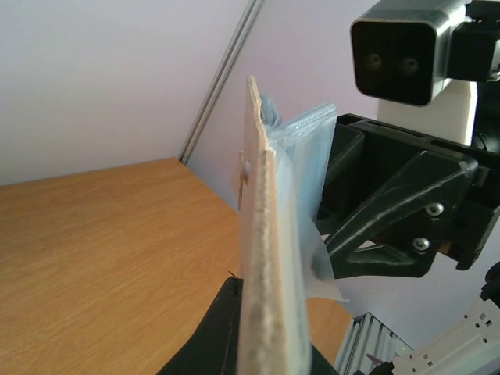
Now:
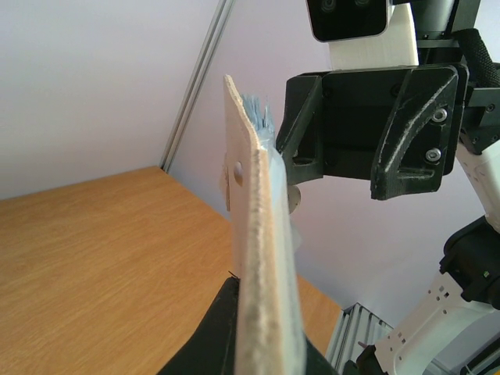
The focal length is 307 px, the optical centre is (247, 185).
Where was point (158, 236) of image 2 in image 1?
[174, 229]
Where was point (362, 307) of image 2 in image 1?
[373, 317]
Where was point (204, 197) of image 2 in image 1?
[220, 192]
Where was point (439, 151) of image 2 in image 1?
moved
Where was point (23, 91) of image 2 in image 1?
[53, 75]
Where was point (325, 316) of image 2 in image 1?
[335, 323]
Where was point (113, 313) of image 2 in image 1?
[127, 304]
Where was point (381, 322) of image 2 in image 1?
[392, 334]
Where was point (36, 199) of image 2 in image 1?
[57, 183]
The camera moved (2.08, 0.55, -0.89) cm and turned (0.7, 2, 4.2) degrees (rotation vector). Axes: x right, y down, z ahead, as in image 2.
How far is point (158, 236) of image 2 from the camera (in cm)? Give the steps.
In image 1: (174, 229)
Lens distortion: small
With the camera's turn undone = (174, 229) rotated by (-0.7, -2, -4.2) degrees = (166, 239)
Parallax in x = 166 − 158 = 8 px, too small to triangulate
Depth ≈ 72.6 cm
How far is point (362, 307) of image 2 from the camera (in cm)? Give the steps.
In image 1: (373, 317)
Lens distortion: small
With the camera's turn undone = (373, 317) rotated by (-0.7, -2, -4.2) degrees = (371, 310)
Parallax in x = 371 − 362 = 9 px, too small to triangulate
Depth ≈ 83.0 cm
